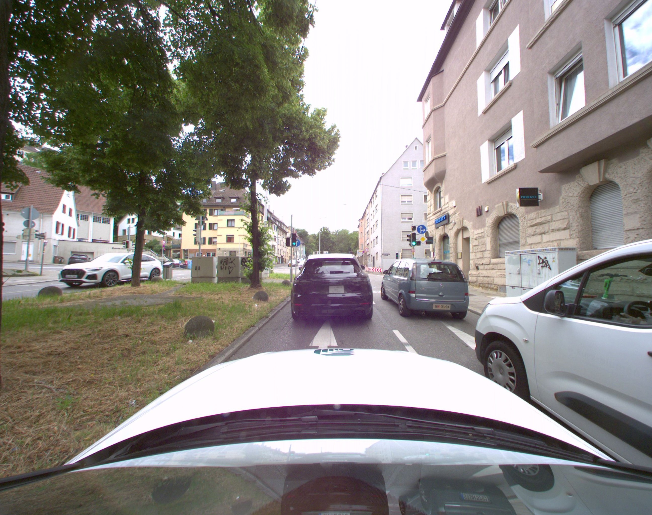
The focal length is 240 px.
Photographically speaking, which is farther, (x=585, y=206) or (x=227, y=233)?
(x=227, y=233)

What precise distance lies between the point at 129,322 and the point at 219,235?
46.3 m

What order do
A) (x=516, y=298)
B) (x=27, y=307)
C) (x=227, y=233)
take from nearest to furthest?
(x=516, y=298), (x=27, y=307), (x=227, y=233)

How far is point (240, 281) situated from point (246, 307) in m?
6.42

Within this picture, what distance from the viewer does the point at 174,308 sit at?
5.66 m

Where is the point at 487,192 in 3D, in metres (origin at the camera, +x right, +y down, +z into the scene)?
(7.02, -2.81, 10.90)

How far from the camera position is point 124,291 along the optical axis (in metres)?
8.88

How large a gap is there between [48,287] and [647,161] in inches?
844

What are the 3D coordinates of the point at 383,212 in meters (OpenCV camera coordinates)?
(7.89, -6.43, 36.51)

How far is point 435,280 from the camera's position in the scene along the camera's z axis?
611 cm

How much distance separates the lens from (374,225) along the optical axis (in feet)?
144

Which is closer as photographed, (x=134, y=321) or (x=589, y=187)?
(x=134, y=321)

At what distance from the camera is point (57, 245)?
1290 inches

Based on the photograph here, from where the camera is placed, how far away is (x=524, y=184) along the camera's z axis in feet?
28.6

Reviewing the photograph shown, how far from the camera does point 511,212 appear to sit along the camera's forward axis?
31.2 feet

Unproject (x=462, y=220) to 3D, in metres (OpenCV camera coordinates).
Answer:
(7.05, -1.88, 13.05)

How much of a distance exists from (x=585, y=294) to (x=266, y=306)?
6436 millimetres

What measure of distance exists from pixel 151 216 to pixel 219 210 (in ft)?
151

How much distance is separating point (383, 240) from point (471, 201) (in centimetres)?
2396

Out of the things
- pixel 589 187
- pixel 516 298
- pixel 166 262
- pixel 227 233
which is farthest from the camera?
pixel 227 233

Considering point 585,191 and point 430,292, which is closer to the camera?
point 430,292

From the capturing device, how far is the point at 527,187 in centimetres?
861

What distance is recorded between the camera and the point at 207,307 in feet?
20.7
